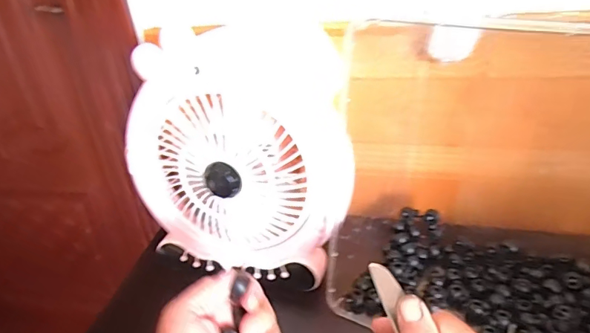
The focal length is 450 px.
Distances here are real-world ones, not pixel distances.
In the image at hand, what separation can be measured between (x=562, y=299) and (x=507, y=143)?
0.175m

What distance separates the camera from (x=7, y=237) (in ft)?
4.066

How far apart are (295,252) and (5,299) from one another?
4.343ft

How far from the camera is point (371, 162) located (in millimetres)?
587

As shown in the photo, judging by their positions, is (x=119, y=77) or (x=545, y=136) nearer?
(x=545, y=136)

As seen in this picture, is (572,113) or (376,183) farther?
(376,183)

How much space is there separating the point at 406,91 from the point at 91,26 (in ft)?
1.253

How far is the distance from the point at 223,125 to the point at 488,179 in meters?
0.324

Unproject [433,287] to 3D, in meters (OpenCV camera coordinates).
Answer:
(0.145, 0.129, 0.486)

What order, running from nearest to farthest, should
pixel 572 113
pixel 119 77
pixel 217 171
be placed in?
pixel 217 171 < pixel 572 113 < pixel 119 77

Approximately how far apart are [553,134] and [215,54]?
37.4 centimetres

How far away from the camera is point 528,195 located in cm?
55.7

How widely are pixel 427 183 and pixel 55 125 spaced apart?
0.747 m

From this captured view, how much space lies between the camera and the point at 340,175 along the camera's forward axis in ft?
1.478

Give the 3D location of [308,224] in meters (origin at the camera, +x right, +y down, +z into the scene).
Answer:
(0.013, 0.060, 0.468)

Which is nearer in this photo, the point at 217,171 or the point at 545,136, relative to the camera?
the point at 217,171

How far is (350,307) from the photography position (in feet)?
1.559

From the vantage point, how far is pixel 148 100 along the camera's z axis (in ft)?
1.543

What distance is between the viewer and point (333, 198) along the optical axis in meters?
0.455

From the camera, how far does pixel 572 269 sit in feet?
1.521

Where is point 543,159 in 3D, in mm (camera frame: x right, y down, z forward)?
(279, -7, 537)

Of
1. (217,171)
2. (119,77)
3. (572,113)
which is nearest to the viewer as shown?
(217,171)

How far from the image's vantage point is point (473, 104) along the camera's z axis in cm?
51.4
